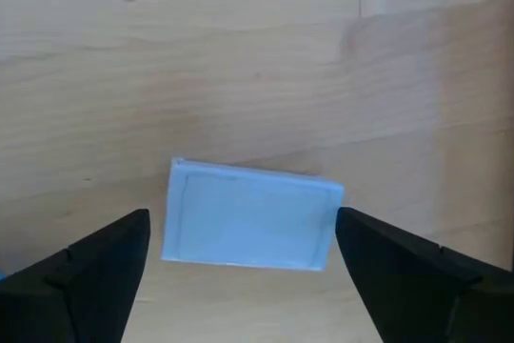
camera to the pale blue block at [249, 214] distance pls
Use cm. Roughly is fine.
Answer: 11 centimetres.
